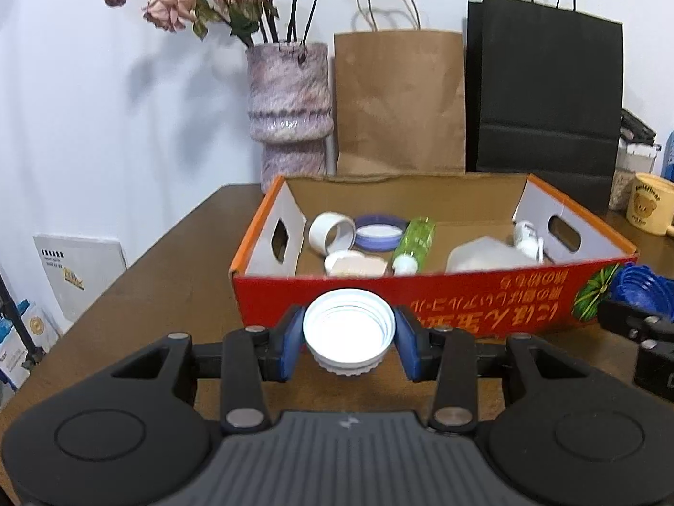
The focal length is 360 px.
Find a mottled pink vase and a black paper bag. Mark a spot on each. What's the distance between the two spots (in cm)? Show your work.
Mottled pink vase: at (290, 97), depth ≈ 47.4 cm
Black paper bag: at (544, 69), depth ≈ 43.4 cm
Offset in the image plane ≈ 37.5 cm
Depth offset = 47.4 - 43.4 = 4.0 cm
Distance = √(offset in the image plane² + depth offset²) = √(37.5² + 4.0²) = 37.7 cm
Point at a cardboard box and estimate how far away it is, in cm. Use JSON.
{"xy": [449, 203], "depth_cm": 44.9}
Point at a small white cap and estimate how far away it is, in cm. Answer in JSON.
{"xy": [404, 261], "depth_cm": 32.5}
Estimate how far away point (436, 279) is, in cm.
22.4
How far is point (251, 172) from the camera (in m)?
0.663
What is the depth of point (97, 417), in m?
0.048
